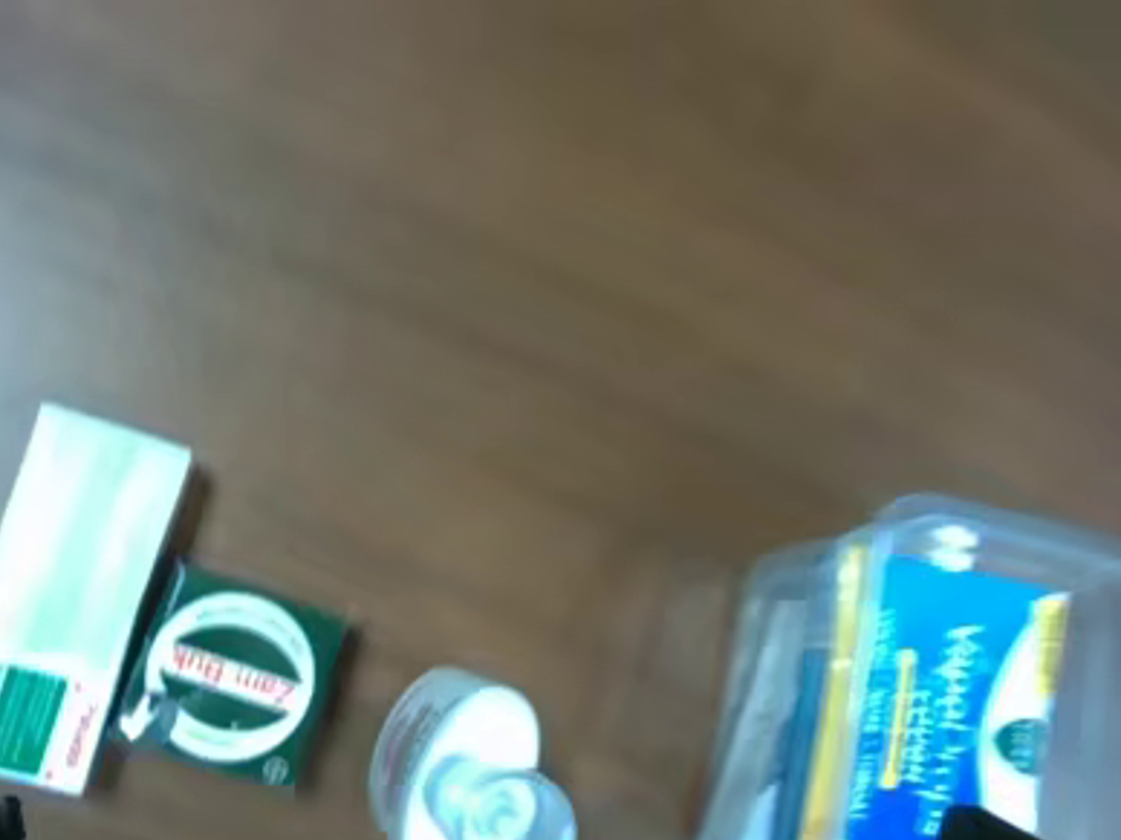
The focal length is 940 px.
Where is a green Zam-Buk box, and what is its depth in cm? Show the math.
Position in the image: (232, 676)
Opposite edges: (146, 649), (324, 709)
Apparent span = √((324 - 146)² + (709 - 649)²) = 188 px
Physical span ≈ 6.3 cm
Depth = focal length · physical span / apparent span = 940 · 6.3 / 188 = 31.5 cm
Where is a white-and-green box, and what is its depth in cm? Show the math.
Position in the image: (39, 653)
Opposite edges: (0, 774), (116, 426)
Apparent span = √((116 - 0)² + (774 - 426)²) = 367 px
Physical span ≈ 11.9 cm
Depth = focal length · physical span / apparent span = 940 · 11.9 / 367 = 30.5 cm
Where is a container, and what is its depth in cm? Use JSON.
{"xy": [963, 665], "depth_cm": 31.6}
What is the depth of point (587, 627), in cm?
37.4
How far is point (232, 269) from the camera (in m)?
0.354
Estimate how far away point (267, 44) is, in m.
0.364
